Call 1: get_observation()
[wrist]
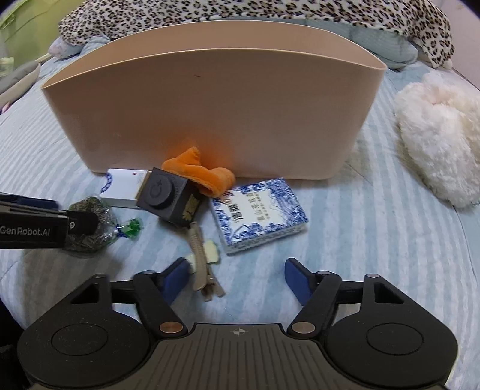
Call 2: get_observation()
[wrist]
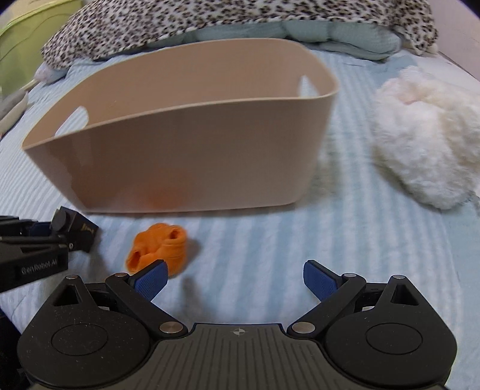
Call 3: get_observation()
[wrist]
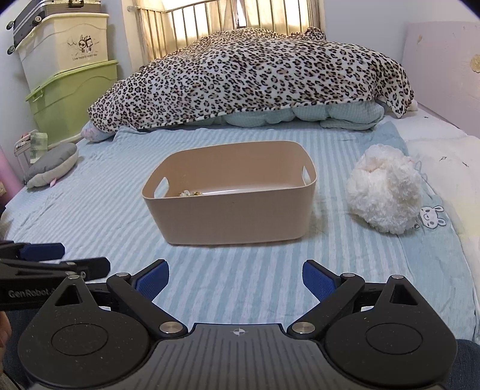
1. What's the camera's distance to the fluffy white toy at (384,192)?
35.1 cm
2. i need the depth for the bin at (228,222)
35.7 cm
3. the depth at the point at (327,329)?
6.0 cm
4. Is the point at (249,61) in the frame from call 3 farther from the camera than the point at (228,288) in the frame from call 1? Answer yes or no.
yes
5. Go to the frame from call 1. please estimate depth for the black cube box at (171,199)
14.7 cm
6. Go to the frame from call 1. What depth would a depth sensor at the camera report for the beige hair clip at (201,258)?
15.7 cm
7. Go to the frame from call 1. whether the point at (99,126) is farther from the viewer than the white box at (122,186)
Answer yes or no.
no
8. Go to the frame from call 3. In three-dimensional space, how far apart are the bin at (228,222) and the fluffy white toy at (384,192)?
29.0 cm
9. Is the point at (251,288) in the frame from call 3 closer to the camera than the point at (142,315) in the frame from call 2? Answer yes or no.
no
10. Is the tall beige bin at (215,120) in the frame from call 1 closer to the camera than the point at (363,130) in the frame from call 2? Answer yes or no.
yes
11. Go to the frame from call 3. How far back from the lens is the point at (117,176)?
67.1 cm
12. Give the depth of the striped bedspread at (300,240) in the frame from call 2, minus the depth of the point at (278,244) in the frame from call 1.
2.6 cm
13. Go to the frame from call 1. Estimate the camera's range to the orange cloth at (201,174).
15.2 cm
